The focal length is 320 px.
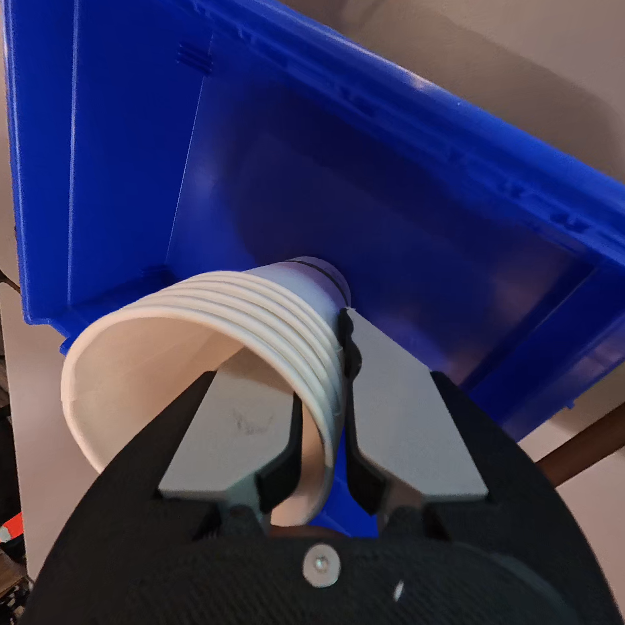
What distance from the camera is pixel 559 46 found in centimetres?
15.1

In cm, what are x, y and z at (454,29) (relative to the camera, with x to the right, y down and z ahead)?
(7.0, -13.5, 16.7)

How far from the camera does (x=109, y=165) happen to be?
216 millimetres

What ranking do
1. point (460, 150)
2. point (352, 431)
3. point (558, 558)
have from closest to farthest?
point (558, 558), point (352, 431), point (460, 150)

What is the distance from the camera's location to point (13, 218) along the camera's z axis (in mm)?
383

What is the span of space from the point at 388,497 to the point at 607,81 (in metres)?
0.199

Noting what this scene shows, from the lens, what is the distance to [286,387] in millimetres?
88

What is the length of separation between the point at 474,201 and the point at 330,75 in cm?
10.4

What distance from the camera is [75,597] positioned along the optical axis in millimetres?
47

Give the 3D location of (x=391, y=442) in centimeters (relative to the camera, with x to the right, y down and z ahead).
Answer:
(1.8, 3.0, 7.1)

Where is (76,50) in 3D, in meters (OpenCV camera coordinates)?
(-0.113, -0.125, 0.174)

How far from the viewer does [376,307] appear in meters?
0.222

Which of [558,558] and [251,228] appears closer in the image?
[558,558]

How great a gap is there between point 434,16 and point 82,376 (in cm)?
22.1

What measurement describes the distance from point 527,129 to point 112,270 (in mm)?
281

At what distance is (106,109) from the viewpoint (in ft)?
0.649

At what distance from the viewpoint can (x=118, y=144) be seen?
213 mm

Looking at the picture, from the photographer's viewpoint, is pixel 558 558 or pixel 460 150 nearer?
pixel 558 558

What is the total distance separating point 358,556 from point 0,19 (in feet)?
1.493

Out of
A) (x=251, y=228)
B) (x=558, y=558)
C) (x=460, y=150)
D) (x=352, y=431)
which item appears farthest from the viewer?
(x=251, y=228)

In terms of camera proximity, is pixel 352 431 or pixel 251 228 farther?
pixel 251 228

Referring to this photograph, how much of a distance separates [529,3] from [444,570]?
8.65 inches

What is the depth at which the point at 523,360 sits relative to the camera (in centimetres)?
17.2
